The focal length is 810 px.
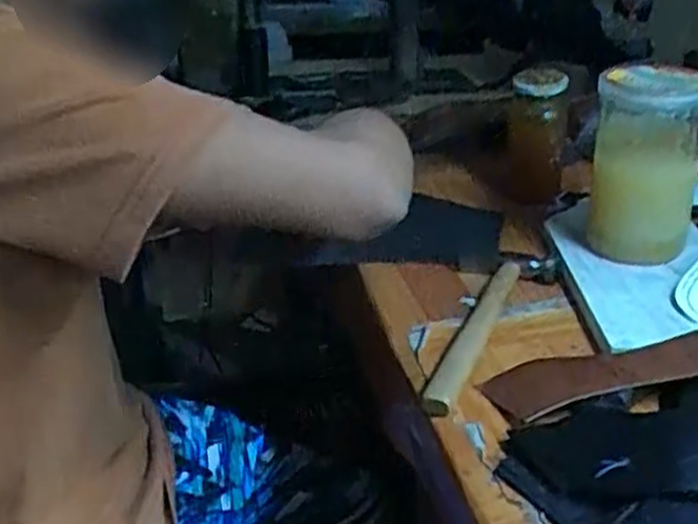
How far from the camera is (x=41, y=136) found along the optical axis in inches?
20.42

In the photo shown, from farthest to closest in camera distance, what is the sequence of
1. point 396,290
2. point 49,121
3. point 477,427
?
1. point 396,290
2. point 477,427
3. point 49,121

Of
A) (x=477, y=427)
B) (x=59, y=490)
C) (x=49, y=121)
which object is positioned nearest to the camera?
(x=49, y=121)

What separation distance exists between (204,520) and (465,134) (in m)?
0.542

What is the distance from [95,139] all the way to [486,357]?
349mm

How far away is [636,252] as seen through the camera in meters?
0.749

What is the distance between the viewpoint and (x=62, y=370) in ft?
2.167

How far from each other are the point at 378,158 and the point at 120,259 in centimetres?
18.8

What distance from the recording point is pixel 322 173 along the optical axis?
550mm

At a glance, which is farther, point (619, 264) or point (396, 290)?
point (396, 290)

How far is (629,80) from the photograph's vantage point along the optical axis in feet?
2.436

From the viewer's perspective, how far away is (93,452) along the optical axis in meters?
0.712

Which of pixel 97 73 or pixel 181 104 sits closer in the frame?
pixel 181 104

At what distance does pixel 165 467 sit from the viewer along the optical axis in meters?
0.787

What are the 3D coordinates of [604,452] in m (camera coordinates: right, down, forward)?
(0.164, 0.122, 0.512)

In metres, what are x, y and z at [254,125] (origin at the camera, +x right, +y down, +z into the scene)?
(-0.061, -0.089, 0.526)

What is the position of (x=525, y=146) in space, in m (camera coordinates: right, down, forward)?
(0.212, -0.138, 0.961)

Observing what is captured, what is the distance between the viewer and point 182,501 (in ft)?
2.665

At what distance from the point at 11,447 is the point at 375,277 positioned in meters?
0.365

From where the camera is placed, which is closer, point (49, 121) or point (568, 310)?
point (49, 121)

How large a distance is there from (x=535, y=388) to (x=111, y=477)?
385mm

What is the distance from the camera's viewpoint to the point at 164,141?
51.7cm

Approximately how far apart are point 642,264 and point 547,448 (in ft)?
0.919
